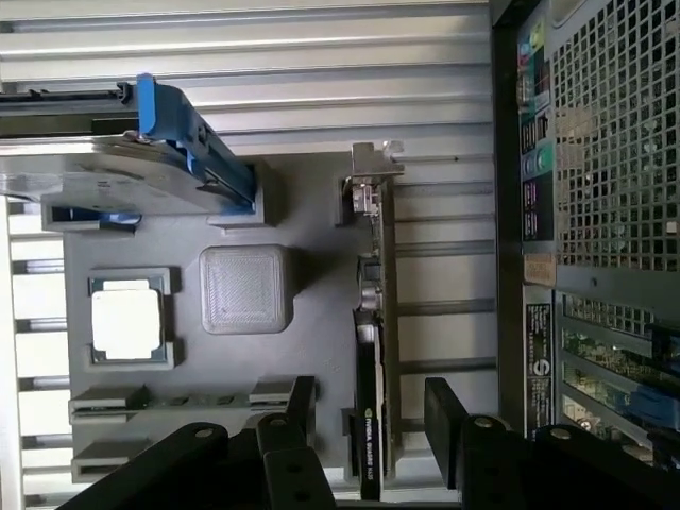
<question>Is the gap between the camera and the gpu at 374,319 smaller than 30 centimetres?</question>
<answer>Yes</answer>
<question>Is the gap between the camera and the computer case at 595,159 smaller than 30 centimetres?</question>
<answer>Yes</answer>
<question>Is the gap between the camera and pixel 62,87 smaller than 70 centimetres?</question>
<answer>Yes</answer>
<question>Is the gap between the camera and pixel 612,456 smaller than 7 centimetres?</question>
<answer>No</answer>
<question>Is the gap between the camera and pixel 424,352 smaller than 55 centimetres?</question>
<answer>Yes</answer>
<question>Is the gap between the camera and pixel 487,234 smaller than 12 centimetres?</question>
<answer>No</answer>
